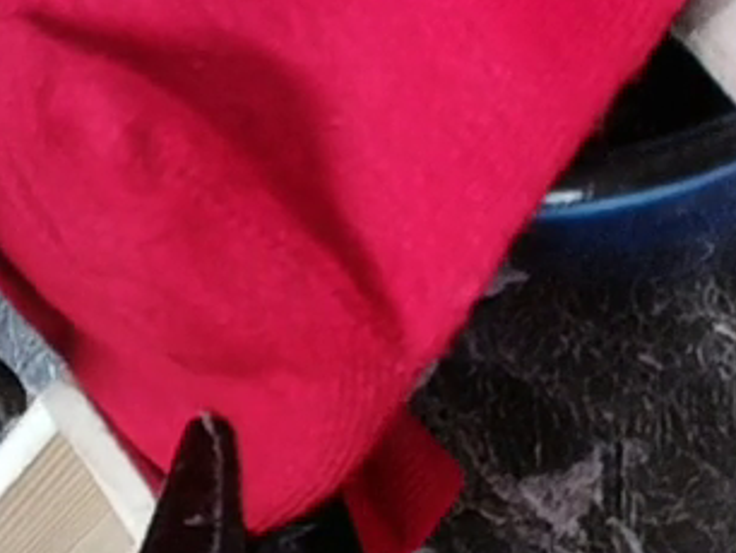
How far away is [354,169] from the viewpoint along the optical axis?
0.064m

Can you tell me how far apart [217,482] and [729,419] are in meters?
0.090

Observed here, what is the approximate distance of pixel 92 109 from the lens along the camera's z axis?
70mm

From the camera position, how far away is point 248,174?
0.067 m

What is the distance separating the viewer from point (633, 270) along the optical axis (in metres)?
0.133

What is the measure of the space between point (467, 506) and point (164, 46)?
9.8cm

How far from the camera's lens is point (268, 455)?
0.238 feet

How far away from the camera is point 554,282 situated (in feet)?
0.453

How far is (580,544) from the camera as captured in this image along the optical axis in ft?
0.427

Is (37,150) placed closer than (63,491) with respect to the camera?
Yes

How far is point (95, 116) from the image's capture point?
7.0cm

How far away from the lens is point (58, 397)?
4.29 inches

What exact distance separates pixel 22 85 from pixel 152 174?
0.058 feet

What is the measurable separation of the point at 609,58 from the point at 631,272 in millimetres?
85

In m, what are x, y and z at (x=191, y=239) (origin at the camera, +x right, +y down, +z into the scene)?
(-0.015, -0.003, 0.069)

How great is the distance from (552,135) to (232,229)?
27 mm

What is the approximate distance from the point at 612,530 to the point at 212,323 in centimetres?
8.6

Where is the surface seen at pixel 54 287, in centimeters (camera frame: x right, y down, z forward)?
(-3.4, 0.2, 8.6)

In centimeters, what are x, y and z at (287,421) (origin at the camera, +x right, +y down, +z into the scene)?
(-0.7, 1.3, 7.3)

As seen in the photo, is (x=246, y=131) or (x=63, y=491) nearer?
(x=246, y=131)

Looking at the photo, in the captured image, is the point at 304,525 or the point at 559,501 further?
the point at 559,501
